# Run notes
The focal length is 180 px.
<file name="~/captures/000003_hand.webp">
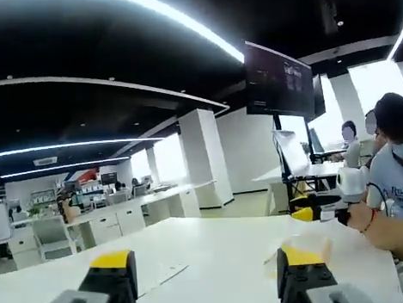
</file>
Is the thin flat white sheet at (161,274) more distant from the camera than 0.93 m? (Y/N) N
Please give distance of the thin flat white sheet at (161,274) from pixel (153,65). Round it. 3.0 m
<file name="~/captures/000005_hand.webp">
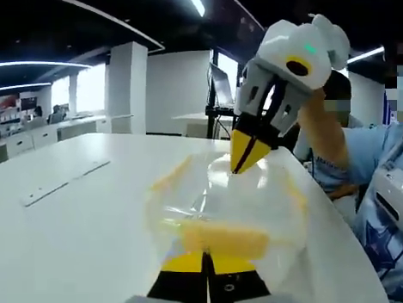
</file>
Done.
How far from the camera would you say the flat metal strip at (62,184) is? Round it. 0.3 m
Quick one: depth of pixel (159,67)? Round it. 4.8 m
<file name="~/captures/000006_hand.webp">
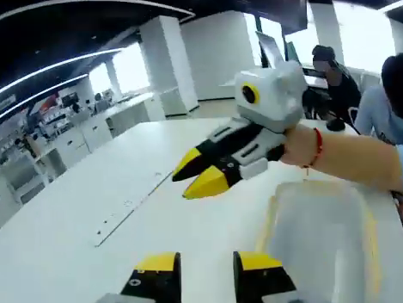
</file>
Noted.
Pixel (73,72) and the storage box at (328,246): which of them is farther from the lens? pixel (73,72)
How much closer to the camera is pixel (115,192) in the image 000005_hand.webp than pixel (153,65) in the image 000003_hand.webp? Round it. 2.4 m
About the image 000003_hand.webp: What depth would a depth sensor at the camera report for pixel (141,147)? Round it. 6.1 m
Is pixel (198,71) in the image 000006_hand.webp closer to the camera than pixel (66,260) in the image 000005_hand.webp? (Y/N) N
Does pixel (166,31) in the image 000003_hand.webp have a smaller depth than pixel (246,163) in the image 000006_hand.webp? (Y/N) N
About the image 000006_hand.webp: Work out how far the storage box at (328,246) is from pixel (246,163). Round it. 0.2 m
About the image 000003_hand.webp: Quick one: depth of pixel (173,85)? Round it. 3.5 m
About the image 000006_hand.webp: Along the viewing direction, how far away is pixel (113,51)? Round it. 4.7 m
